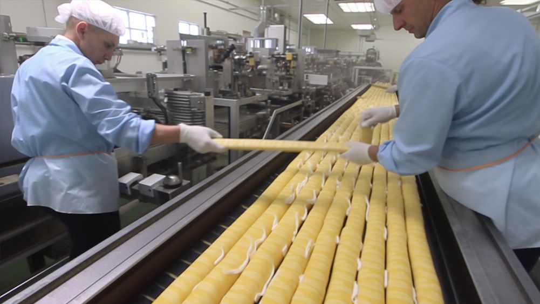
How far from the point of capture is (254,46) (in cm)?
388

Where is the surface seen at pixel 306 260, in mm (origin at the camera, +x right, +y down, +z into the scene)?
(99, 294, 776)

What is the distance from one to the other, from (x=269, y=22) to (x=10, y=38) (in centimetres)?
864

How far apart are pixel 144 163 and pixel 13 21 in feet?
12.0

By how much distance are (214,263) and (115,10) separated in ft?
3.62

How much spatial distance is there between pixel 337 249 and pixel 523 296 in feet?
1.34

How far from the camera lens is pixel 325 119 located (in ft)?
7.59

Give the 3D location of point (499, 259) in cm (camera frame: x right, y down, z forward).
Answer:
(59, 28, 73)

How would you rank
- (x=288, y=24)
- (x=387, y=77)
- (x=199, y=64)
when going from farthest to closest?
(x=288, y=24) > (x=387, y=77) > (x=199, y=64)

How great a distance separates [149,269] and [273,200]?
0.47 meters

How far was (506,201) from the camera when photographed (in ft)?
2.78

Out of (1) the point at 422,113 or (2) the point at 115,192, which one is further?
(2) the point at 115,192

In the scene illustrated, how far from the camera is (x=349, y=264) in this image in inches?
29.6

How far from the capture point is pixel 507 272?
69 cm

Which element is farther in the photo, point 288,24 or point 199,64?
point 288,24

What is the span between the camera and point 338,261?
765mm

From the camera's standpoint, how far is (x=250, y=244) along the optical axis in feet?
2.62

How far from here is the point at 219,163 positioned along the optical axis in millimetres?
3691

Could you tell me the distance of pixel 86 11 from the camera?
1.13 metres

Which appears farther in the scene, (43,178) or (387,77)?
(387,77)

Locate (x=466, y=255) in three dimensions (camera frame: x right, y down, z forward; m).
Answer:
(0.51, 0.27, 0.75)

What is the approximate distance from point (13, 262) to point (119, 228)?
59 centimetres

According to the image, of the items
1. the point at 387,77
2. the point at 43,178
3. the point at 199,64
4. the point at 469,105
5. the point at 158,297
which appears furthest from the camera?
the point at 387,77
